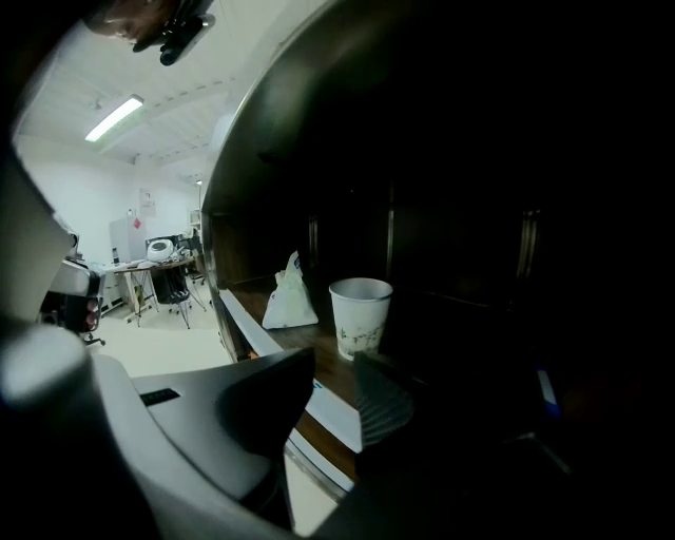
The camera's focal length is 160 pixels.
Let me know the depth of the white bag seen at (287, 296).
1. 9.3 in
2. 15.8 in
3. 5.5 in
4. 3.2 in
1.
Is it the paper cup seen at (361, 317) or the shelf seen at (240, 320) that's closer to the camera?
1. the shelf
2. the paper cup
2.
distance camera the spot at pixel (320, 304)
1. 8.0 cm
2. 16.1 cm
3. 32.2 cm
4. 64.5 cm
3.
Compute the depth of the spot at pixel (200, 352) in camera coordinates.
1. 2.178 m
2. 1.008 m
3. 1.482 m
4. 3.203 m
2.
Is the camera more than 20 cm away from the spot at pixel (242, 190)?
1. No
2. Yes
2.
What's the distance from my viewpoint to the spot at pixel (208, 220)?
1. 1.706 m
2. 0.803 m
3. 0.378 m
3.
